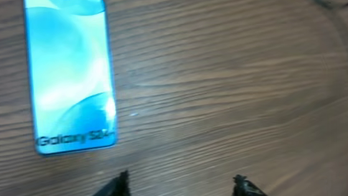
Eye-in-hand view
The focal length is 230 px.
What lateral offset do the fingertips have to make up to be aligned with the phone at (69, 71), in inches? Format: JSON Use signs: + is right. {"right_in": -4.4}
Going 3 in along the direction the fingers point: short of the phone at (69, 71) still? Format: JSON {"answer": true}
